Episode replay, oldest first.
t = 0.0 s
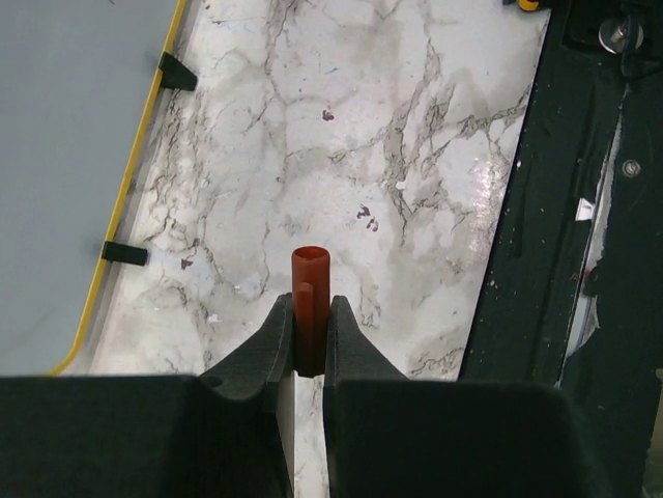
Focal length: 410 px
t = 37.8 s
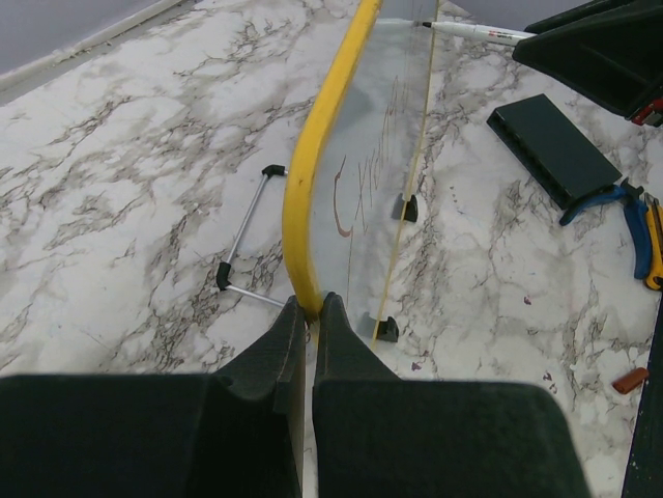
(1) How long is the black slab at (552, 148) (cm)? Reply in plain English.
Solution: Around 15.8 centimetres long.
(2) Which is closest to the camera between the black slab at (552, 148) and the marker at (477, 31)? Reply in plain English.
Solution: The marker sits closer.
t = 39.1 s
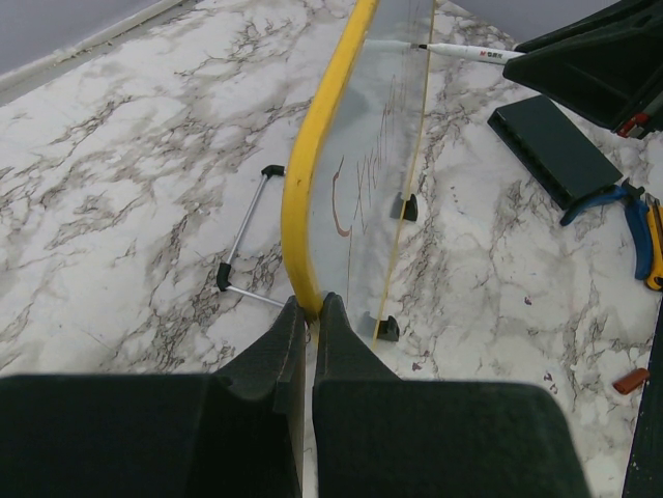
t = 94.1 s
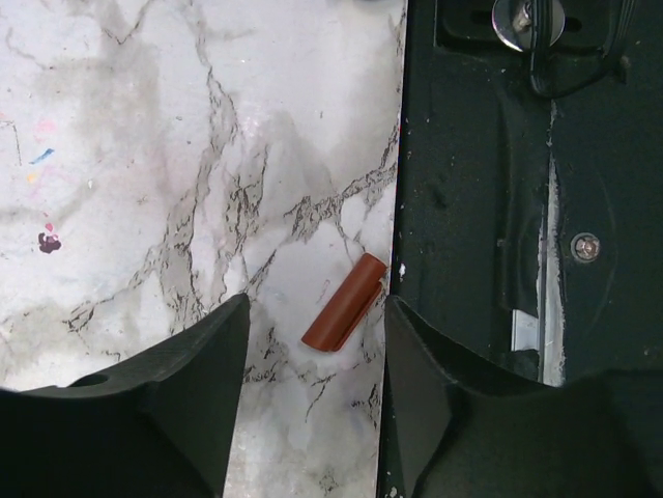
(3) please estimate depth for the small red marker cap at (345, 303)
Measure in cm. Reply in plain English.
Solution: Roughly 15.7 centimetres.
